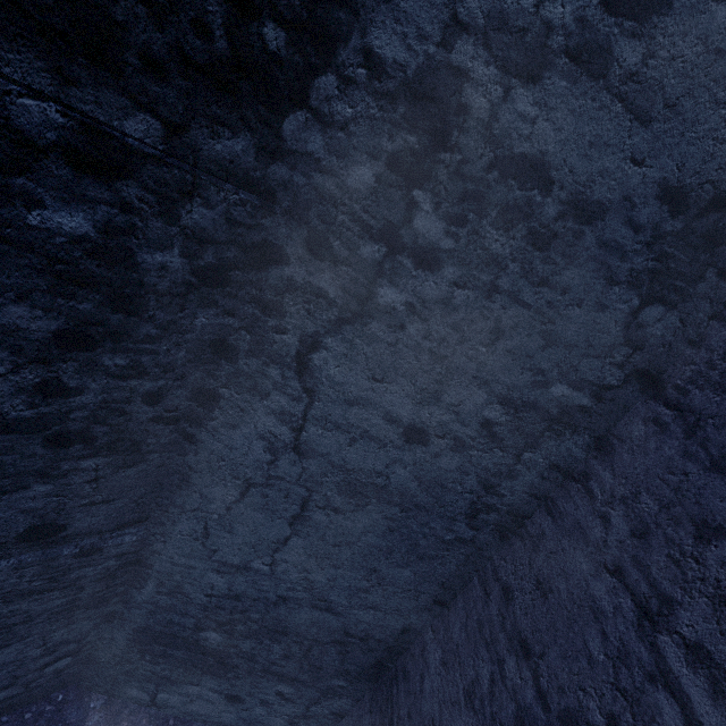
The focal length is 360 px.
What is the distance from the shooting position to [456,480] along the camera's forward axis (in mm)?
2504

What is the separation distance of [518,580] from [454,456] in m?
0.97

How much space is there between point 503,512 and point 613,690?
1.02 m

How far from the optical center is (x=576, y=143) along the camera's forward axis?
174 centimetres

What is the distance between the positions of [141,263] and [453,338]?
64.0 inches

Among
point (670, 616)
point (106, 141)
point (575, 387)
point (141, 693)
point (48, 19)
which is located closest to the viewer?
point (48, 19)

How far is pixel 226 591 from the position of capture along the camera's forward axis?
9.62ft

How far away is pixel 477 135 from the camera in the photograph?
1717 mm

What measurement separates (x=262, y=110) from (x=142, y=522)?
2.78 m

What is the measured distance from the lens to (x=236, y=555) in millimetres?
2781

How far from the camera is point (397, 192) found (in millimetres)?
1807

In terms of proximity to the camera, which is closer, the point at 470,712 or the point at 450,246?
the point at 450,246

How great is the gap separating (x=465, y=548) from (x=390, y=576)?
2.08ft

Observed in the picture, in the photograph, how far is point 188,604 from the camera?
299 centimetres

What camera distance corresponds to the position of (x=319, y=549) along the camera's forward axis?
9.04 feet

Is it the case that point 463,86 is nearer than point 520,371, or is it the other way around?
point 463,86

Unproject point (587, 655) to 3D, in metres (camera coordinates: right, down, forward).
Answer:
(1.17, 1.53, 1.90)

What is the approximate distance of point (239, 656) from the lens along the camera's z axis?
3.24m

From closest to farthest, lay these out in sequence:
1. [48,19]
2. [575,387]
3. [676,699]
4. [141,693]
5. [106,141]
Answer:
[48,19] → [106,141] → [676,699] → [575,387] → [141,693]

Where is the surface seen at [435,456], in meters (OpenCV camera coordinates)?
(0.48, 0.63, 2.43)

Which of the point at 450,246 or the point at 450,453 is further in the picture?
the point at 450,453

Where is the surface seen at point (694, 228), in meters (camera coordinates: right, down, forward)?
(1.73, -0.70, 1.89)

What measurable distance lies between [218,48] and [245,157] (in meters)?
0.37
